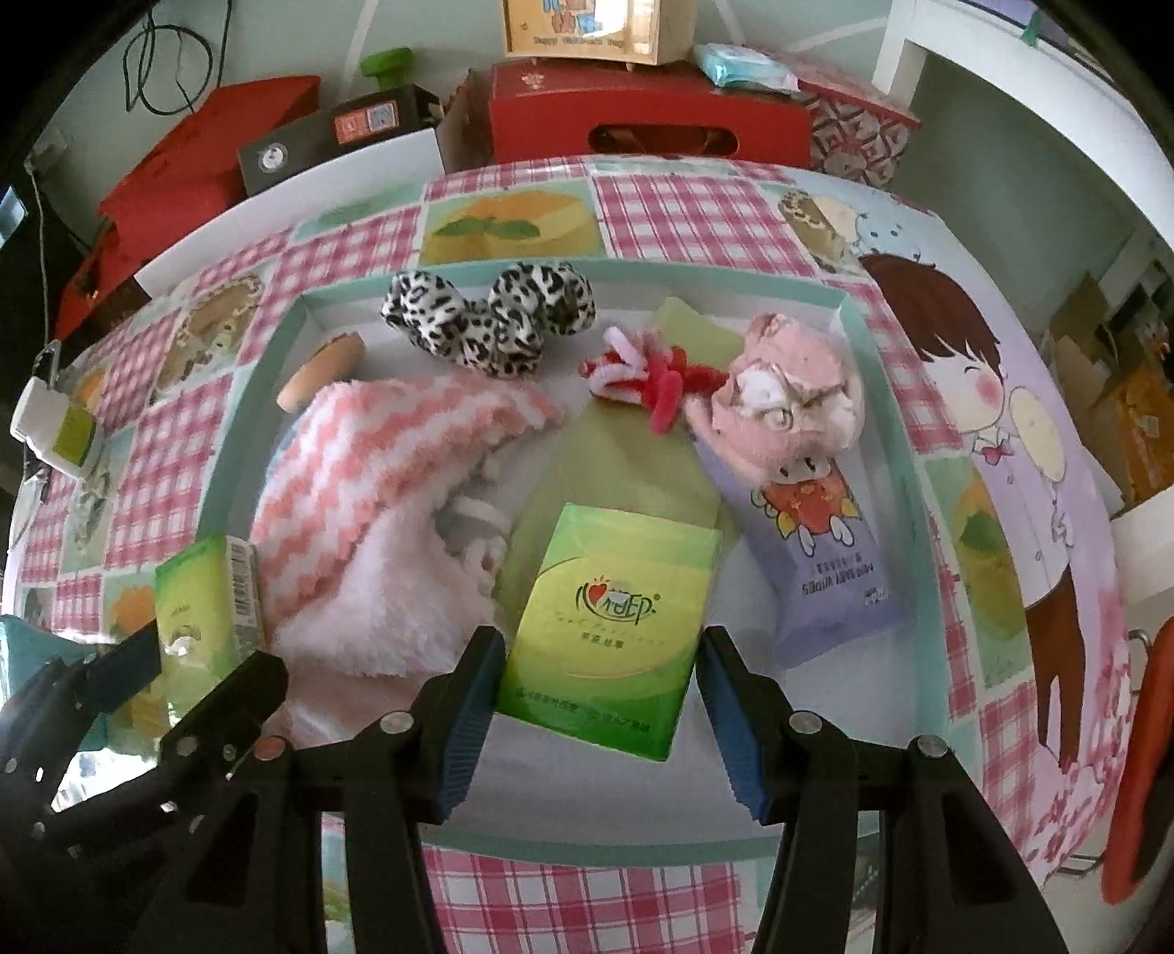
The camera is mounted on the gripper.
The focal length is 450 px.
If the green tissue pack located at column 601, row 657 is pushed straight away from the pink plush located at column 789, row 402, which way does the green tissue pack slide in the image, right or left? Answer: left
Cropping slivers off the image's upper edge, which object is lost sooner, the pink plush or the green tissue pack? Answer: the pink plush
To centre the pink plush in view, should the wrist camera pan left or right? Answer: right
